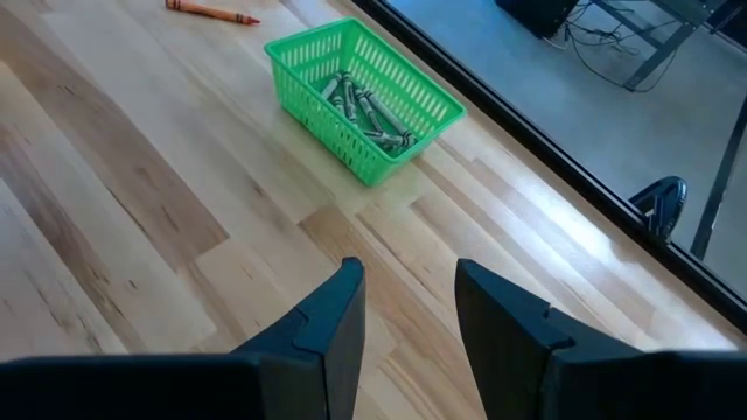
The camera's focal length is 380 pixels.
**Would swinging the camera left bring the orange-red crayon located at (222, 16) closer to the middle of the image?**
yes

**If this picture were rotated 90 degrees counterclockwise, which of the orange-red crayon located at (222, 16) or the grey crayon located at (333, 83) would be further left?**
the orange-red crayon

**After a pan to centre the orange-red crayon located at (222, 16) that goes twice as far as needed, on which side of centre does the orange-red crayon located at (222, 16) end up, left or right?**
right

